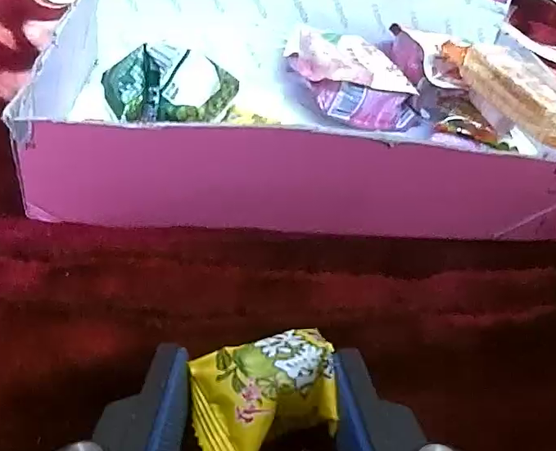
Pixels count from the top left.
Tell me whether the spot at column 89, row 386 is closer to the camera than the spot at column 232, row 169. Answer yes or no. Yes
closer to camera: the spot at column 451, row 331 or the spot at column 465, row 123? The spot at column 451, row 331
When you look at this photo, can you tell me which of the two, the spot at column 250, row 254 or the spot at column 513, row 11, is positioned farther away from the camera that took it? The spot at column 513, row 11
